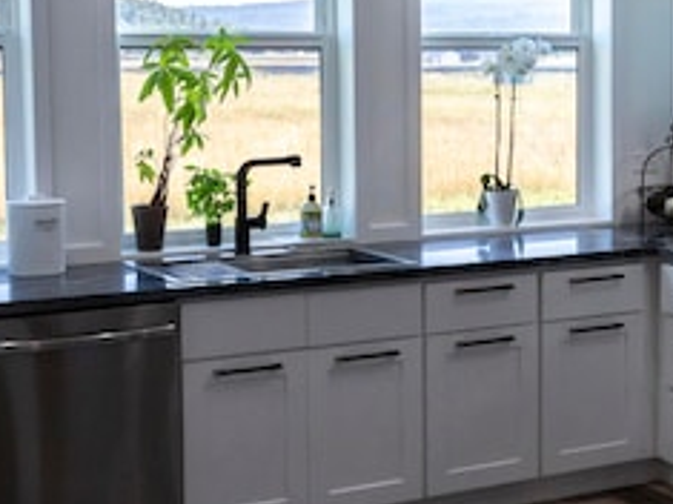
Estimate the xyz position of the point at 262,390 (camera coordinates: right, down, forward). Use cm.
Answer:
(-22, 42, 458)

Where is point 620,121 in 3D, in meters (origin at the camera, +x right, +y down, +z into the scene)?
(1.12, -0.51, 5.73)

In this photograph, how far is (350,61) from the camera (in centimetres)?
522

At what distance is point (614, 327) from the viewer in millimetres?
5101

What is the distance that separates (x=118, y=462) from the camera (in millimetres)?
4408

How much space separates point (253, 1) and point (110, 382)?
1533mm

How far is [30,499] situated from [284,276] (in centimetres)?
99

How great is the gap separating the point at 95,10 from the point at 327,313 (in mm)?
1231

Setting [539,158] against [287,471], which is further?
[539,158]

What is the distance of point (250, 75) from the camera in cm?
516

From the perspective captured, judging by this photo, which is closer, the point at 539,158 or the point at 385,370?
the point at 385,370

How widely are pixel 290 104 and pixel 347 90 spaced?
21 cm

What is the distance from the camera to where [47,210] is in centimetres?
463

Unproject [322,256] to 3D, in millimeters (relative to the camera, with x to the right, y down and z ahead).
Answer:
(-46, 14, 5141)

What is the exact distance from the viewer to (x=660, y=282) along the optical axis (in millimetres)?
5144

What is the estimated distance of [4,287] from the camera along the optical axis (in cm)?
445

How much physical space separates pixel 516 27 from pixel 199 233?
1499 millimetres

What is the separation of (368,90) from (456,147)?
0.50 m

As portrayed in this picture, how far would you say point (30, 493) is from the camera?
430 cm

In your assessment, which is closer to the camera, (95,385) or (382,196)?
(95,385)

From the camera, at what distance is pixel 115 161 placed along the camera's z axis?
490 cm
